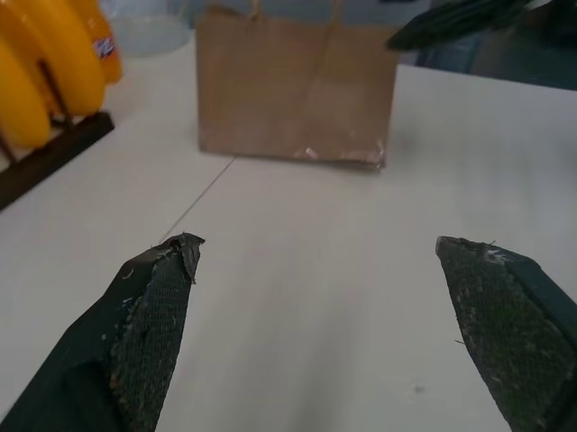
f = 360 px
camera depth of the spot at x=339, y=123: 0.362m
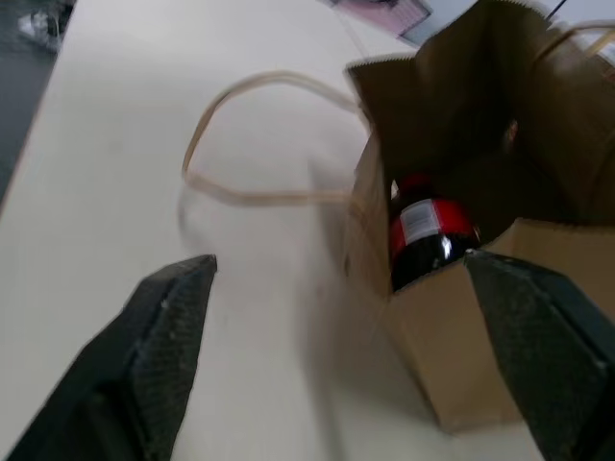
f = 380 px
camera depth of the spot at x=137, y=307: 0.068m
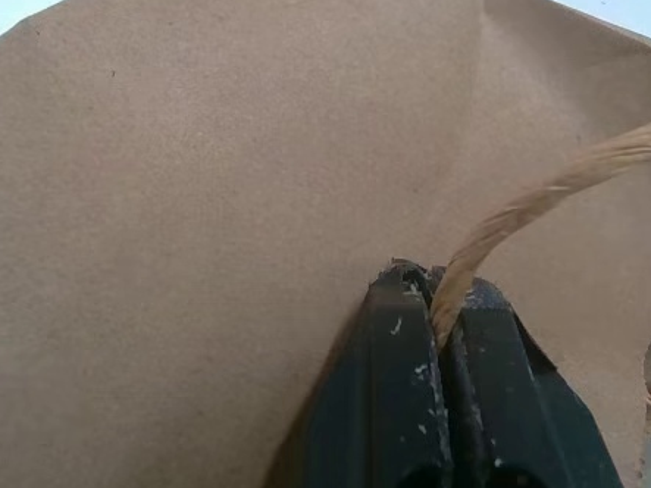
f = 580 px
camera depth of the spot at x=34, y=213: 0.094m
